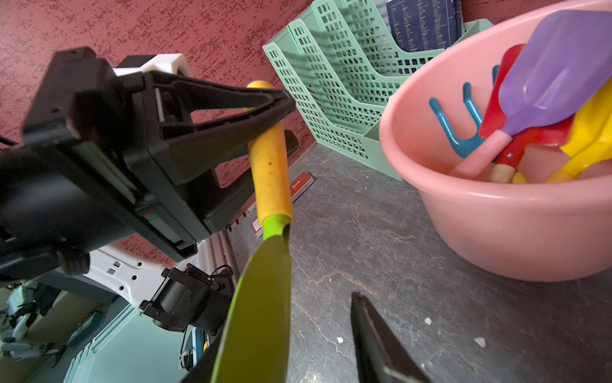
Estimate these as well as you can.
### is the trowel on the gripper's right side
No.

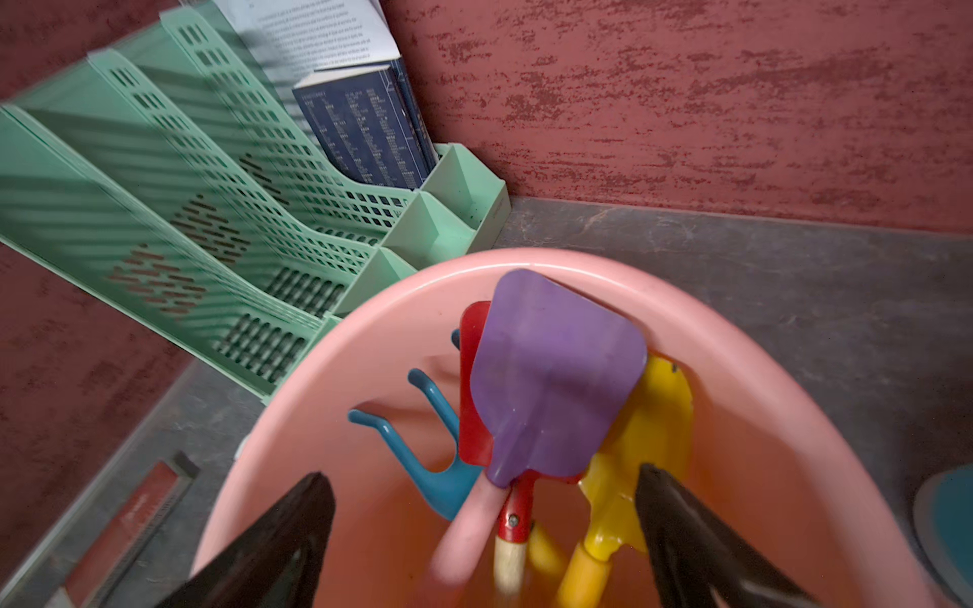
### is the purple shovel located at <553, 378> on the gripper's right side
Yes.

